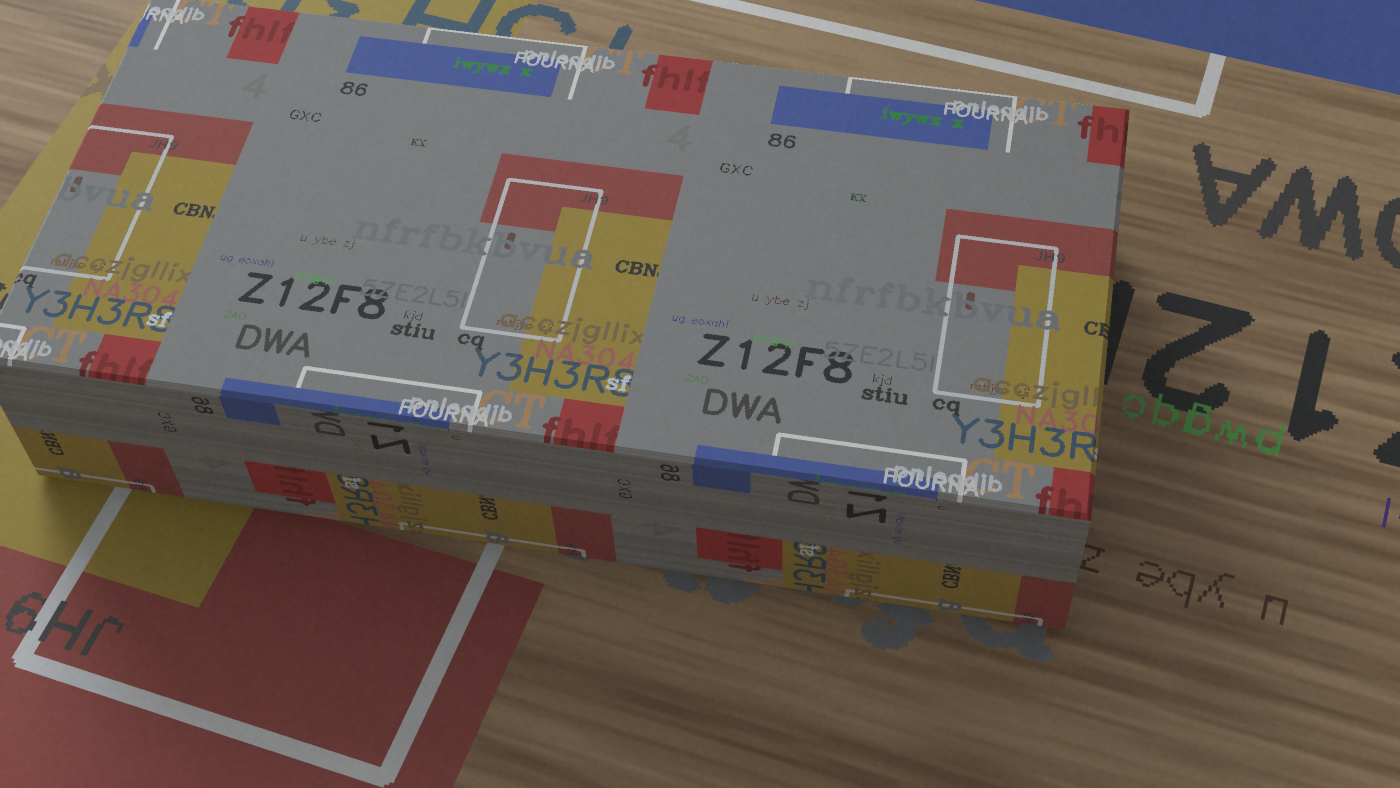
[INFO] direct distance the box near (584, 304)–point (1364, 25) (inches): 7.2
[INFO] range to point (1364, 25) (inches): 16.1
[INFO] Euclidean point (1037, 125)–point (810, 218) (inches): 1.7
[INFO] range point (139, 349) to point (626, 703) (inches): 3.8
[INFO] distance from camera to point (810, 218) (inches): 13.4
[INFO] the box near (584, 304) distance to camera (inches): 13.0
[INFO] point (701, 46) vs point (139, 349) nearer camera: point (139, 349)
